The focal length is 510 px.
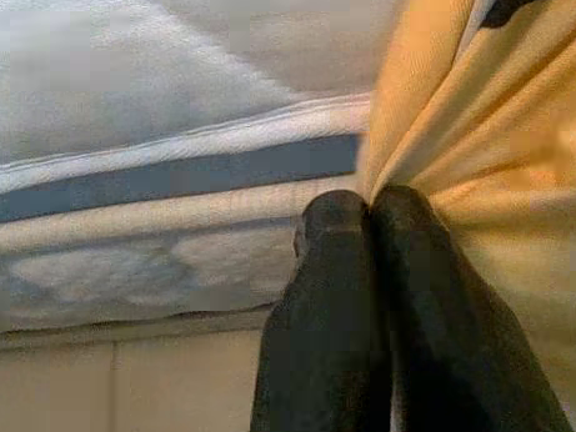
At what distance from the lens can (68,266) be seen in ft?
0.62

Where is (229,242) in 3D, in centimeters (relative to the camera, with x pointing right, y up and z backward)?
(-1.9, -0.9, -16.9)

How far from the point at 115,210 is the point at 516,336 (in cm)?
12.0

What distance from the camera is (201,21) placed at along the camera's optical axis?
0.316ft

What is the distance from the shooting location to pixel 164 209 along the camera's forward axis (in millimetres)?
150

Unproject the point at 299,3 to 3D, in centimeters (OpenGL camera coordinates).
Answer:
(0.2, 3.8, -8.9)

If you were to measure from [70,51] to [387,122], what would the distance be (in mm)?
66

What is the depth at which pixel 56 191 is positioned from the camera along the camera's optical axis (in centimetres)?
14.9

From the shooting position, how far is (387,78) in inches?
3.69

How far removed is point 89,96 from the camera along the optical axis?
0.364 feet

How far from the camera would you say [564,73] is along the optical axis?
0.08m

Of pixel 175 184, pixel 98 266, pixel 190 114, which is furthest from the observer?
pixel 98 266

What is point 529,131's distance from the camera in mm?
87

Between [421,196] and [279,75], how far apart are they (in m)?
0.04

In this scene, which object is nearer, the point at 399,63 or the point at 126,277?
the point at 399,63

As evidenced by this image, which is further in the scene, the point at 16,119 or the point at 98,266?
the point at 98,266

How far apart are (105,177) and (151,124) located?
33 millimetres

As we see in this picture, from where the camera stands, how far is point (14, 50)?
10.8cm

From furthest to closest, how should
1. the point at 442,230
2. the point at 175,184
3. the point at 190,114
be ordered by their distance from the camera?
the point at 175,184 > the point at 190,114 > the point at 442,230

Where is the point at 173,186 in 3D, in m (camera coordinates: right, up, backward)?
(-0.032, 0.008, -0.143)

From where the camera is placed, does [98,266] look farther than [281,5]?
Yes

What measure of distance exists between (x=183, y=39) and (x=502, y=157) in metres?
0.07

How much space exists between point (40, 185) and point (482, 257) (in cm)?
11.8
